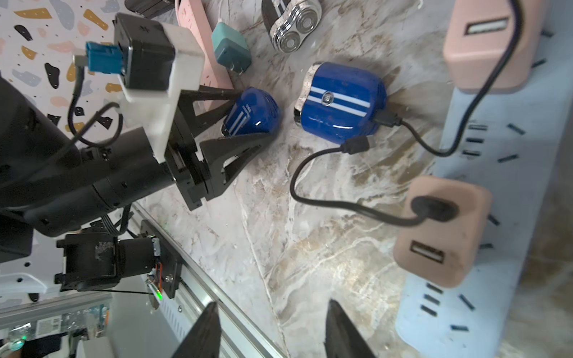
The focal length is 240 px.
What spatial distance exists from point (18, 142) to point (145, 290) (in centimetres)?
48.4

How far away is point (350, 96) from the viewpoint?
17.6 cm

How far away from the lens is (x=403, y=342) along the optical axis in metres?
0.174

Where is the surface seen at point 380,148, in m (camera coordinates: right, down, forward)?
(0.072, -0.022, 0.193)

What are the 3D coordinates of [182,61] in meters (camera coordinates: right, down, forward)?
(-0.065, -0.067, 0.145)

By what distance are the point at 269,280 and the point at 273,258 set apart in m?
0.023

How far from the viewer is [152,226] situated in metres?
0.499

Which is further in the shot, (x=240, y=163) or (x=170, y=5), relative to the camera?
(x=170, y=5)

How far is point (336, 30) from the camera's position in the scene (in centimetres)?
22.6

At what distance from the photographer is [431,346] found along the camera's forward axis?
0.456ft

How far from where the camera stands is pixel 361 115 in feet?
0.571

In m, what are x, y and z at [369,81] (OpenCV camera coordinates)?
(0.058, -0.064, 0.173)

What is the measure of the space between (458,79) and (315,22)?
0.157 metres

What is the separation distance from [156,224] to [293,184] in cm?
38.3

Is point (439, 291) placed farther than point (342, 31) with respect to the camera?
No

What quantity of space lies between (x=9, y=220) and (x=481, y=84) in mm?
306

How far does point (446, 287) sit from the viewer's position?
0.100 meters

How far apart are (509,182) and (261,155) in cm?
21.5

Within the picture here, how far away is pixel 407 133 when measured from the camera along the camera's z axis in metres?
0.180

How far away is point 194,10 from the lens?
0.369m

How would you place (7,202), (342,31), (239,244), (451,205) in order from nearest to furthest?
(451,205)
(7,202)
(342,31)
(239,244)

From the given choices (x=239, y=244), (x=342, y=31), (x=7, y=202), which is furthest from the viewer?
(x=239, y=244)

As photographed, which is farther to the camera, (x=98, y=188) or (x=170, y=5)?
(x=170, y=5)
